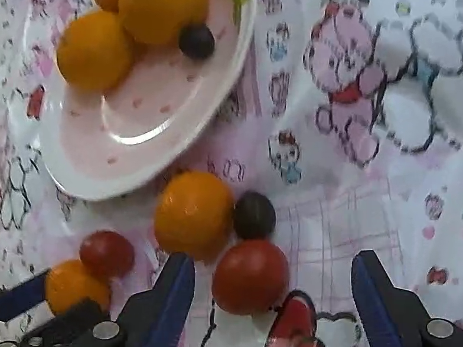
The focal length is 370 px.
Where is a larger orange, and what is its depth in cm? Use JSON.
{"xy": [193, 213], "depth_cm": 15.9}
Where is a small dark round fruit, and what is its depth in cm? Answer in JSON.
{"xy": [256, 218], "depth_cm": 16.3}
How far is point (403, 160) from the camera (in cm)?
14.8
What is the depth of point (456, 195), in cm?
13.6
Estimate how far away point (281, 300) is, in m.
0.156
